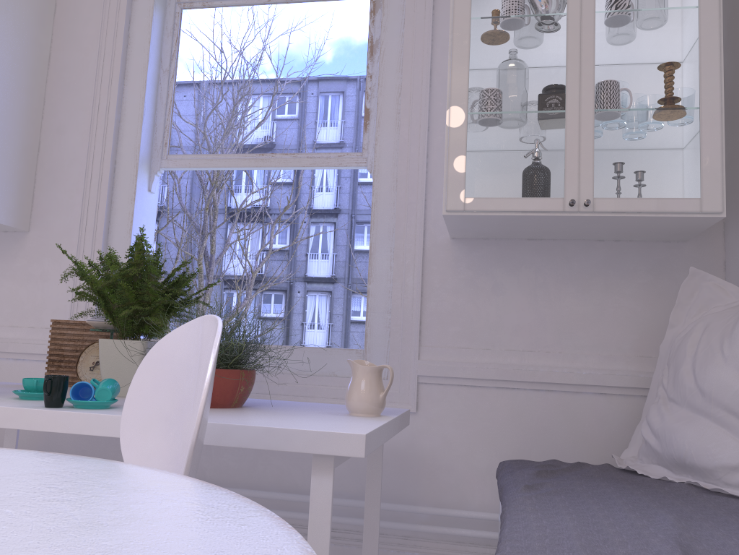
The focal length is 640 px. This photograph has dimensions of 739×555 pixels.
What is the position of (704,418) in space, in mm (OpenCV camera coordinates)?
(912, 384, 1741)

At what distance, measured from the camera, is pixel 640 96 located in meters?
1.94

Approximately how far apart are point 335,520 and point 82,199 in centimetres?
167

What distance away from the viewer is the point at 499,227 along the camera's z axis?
2163 millimetres

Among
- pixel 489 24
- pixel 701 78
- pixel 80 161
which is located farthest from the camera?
pixel 80 161

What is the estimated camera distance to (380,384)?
1.76 metres

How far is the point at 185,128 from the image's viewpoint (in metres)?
2.83

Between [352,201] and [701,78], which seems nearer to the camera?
[701,78]

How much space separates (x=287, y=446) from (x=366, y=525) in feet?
2.50

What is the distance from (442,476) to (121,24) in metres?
2.31

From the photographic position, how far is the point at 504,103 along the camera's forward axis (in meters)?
2.02

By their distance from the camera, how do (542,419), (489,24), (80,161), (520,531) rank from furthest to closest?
(80,161), (542,419), (489,24), (520,531)

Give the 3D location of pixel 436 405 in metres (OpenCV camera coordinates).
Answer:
(0.25, 0.46, 2.33)

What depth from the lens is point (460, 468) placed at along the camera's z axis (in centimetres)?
228

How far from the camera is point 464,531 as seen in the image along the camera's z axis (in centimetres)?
219

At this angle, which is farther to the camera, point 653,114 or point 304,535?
point 304,535

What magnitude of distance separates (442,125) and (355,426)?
1.38 m

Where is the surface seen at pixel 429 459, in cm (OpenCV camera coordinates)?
(22, 66, 231)

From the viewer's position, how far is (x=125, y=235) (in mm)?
2695

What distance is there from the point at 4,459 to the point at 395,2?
2.31 m

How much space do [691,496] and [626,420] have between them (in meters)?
0.63

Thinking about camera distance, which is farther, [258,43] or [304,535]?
[258,43]

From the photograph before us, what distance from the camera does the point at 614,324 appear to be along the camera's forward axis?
7.37 feet
